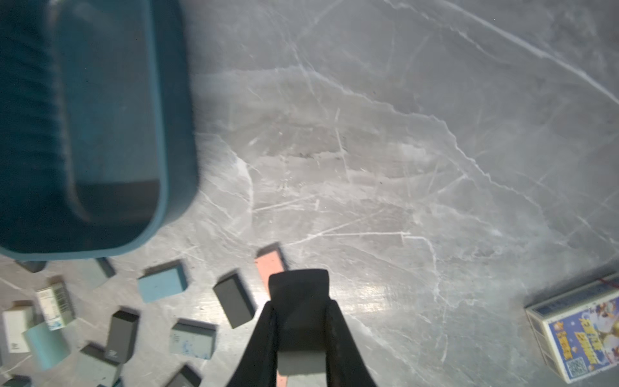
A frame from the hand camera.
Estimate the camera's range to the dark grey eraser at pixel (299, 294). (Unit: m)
0.087

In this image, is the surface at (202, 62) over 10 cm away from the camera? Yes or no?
yes

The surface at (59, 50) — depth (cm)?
21.5

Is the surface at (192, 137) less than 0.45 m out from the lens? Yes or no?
yes

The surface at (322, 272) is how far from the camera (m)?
0.090

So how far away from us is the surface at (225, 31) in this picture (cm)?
21.1

